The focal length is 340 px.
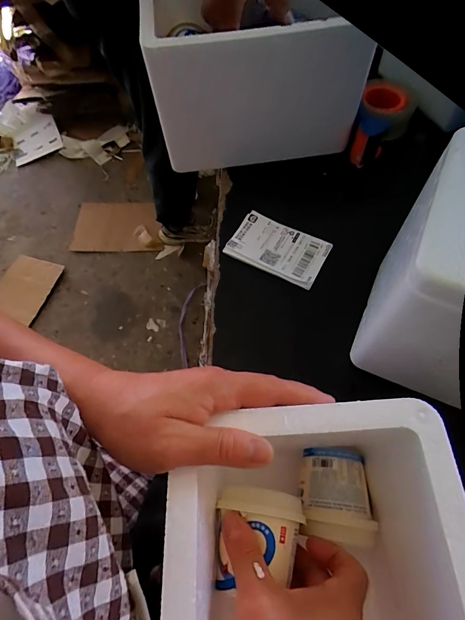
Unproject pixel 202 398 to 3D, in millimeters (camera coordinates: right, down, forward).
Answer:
(-18, 53, 208)

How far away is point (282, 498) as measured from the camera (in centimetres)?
25.9

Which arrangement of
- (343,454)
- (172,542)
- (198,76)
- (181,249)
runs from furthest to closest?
(181,249) > (198,76) > (343,454) > (172,542)

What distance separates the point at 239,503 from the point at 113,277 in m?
1.30

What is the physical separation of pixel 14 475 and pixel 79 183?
1845 millimetres

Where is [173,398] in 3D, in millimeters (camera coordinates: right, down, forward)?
(-35, 53, 205)

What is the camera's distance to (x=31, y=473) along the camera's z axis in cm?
14.4

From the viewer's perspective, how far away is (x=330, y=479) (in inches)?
11.37

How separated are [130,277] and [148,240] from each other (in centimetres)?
19.2

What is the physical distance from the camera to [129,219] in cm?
151.8

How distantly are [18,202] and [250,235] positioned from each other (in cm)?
170.6

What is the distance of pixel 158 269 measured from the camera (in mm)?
1420

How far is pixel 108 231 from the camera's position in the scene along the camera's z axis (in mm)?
1562

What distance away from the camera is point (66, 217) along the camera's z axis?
65.22 inches

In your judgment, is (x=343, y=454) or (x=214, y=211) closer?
(x=343, y=454)

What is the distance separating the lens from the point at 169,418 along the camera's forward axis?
0.648ft

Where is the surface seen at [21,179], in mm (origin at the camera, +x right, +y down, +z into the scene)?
(-1079, -670, 1762)

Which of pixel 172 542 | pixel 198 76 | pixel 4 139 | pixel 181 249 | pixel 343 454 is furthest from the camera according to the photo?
pixel 4 139

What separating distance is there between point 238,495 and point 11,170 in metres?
2.08

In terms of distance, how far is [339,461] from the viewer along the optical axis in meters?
0.29

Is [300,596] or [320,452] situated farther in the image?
[320,452]

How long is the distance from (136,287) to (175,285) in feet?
0.50
